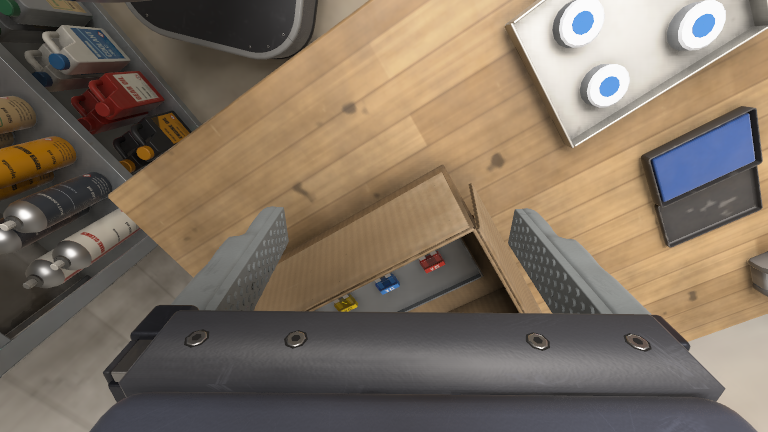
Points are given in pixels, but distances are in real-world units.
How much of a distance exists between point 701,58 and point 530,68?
0.588 feet

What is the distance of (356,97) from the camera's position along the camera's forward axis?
0.36m

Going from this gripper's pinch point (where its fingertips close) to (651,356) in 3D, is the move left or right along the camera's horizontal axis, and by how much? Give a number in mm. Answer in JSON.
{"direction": "right", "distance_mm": 46}

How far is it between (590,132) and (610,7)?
0.12 m

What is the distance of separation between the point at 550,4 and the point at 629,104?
0.456 ft

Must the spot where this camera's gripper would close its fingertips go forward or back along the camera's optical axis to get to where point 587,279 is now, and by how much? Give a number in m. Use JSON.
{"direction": "back", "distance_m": 0.056}

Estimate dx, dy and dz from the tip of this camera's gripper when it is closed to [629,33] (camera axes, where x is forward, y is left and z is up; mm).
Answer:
(166, -239, 188)

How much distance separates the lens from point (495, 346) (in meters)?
0.07

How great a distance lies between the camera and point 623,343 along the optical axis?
6.8 cm

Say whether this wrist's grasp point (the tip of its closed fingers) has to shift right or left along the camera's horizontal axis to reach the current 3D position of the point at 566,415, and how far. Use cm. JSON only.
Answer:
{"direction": "right", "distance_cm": 2.3}

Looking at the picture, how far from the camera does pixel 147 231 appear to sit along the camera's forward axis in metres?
0.44

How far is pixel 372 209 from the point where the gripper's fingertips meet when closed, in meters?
0.24

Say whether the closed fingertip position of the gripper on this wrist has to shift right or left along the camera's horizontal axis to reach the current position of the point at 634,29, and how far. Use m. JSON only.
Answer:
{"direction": "right", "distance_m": 0.242}

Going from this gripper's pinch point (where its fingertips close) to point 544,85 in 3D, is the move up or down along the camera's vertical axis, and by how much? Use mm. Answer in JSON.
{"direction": "up", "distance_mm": 144}

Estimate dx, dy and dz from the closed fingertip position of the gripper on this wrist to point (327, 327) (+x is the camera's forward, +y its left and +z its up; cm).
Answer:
(-9.2, 2.0, -2.0)

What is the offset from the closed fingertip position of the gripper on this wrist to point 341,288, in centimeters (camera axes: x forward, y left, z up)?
(11.6, 4.3, -5.7)

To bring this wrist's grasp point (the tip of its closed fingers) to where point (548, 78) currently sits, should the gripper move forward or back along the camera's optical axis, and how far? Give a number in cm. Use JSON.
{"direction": "forward", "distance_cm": 18.5}

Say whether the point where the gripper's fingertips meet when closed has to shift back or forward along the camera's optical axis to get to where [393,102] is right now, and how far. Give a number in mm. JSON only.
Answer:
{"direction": "forward", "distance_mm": 200}

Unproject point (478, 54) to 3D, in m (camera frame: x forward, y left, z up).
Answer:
(0.342, -0.098, 0.168)

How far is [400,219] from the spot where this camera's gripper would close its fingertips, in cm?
13.5
